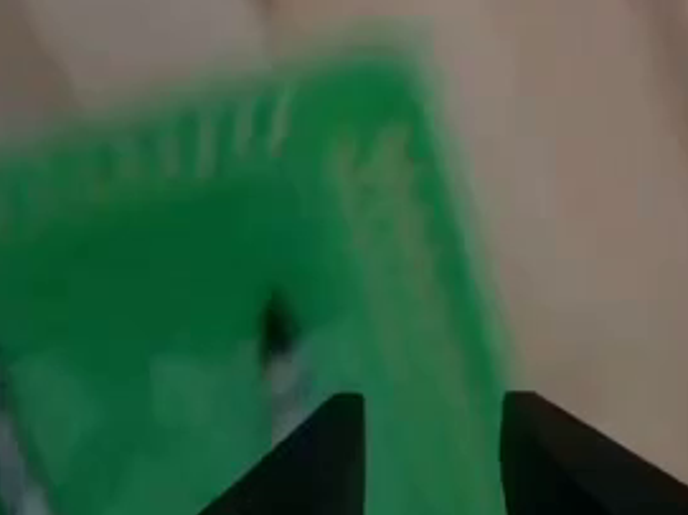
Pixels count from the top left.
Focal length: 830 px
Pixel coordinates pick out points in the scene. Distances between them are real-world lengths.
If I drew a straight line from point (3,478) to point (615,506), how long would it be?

Roughly 0.15 meters in a straight line.

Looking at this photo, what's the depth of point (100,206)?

I'd estimate 0.18 meters.

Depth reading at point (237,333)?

Its depth is about 0.18 meters.

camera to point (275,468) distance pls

Depth: 0.08 meters.

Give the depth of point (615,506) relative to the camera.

Roughly 0.07 meters from the viewpoint.

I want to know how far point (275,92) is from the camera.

Estimated at 0.18 meters.

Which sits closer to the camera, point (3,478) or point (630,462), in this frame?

Point (630,462) is closest.

